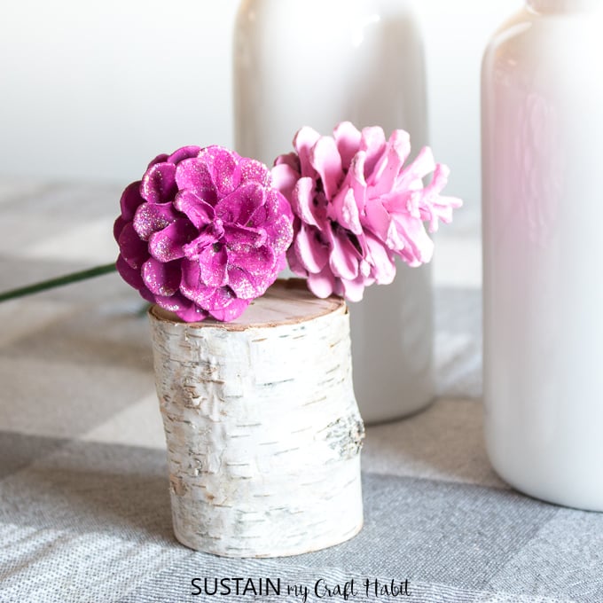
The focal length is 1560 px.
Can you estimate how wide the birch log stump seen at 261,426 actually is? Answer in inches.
About 2 inches
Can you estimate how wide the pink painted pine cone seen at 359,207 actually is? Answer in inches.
About 2 inches
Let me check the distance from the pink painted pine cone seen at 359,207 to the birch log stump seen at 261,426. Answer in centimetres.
About 7 centimetres
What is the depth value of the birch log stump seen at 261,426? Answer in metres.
About 0.46 metres
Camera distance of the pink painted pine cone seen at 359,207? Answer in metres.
About 0.46 metres
